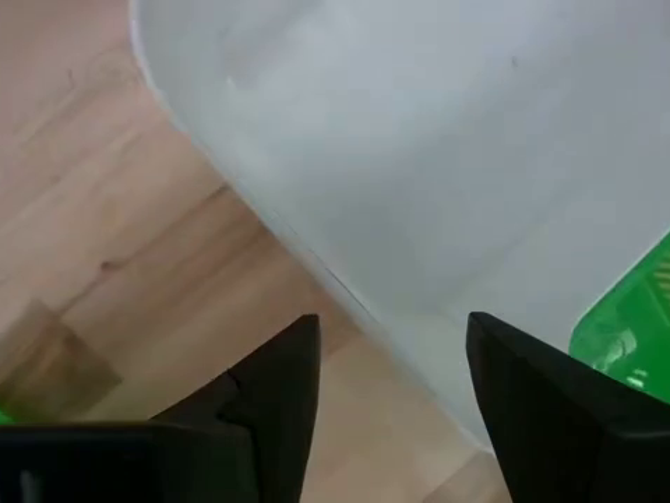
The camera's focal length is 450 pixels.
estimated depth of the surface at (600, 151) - 19.2 centimetres
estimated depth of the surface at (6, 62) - 13.9 centimetres
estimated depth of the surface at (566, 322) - 20.5 centimetres
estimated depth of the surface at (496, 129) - 18.0 centimetres
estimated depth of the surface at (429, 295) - 18.7 centimetres
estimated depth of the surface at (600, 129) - 19.0 centimetres
